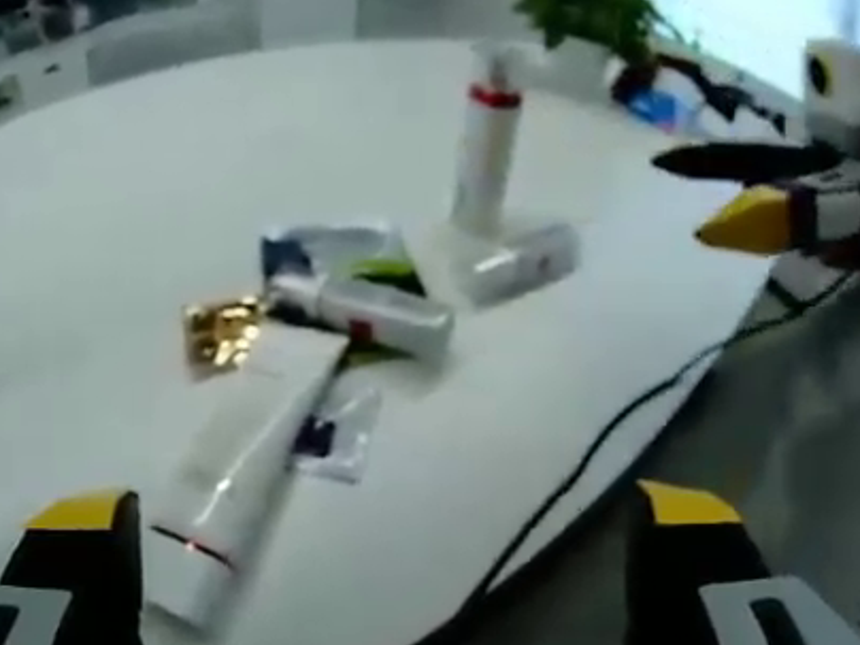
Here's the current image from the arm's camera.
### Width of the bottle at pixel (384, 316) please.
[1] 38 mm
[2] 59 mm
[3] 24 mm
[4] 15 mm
1

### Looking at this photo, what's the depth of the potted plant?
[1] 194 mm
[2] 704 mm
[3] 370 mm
2

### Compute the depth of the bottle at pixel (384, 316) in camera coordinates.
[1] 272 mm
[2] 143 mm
1

